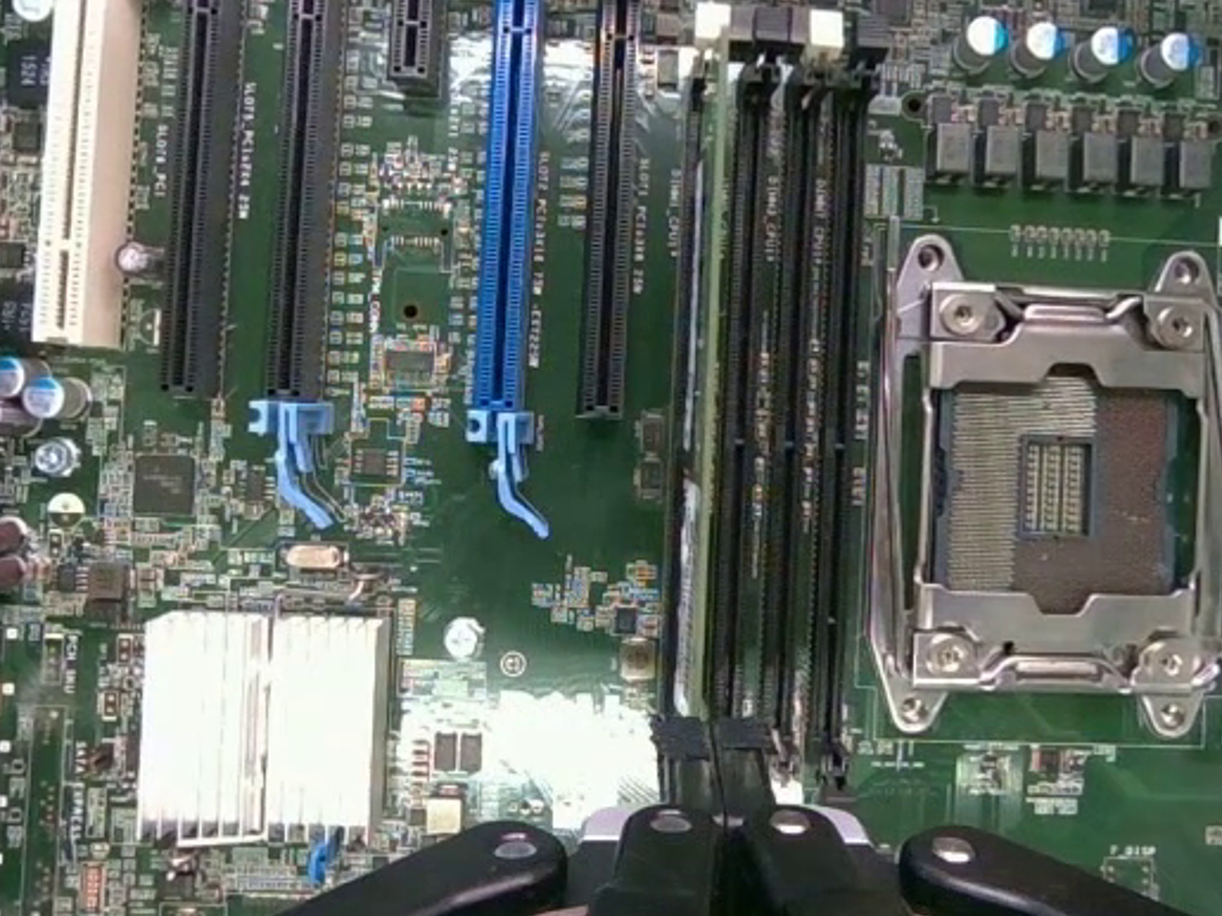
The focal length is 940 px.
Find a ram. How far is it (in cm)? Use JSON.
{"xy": [691, 392], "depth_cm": 19.4}
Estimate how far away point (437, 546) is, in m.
0.191
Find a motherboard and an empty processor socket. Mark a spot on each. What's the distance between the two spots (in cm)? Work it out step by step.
Motherboard: at (433, 269), depth ~ 19.3 cm
Empty processor socket: at (1061, 482), depth ~ 19.6 cm
Difference in the image plane ~ 13.9 cm
Depth difference = 19.6 - 19.3 = 0.3 cm
Total distance = sqrt(difference in the image plane**2 + depth difference**2) = sqrt(13.9**2 + 0.3**2) = 13.9 cm
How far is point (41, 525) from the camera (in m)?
0.187
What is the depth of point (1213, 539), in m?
0.197
